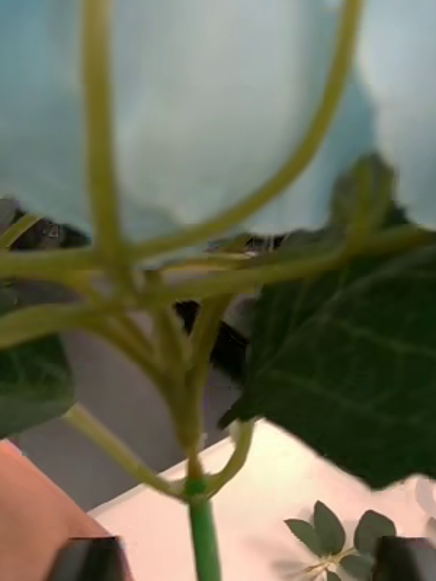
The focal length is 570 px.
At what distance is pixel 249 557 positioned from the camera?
1.683 feet

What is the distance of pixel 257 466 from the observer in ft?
2.052

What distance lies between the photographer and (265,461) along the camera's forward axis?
639 mm

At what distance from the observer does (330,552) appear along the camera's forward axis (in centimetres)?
53.1

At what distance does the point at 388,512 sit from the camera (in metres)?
0.610

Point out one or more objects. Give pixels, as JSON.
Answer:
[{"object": "blue flower", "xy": [198, 23]}]
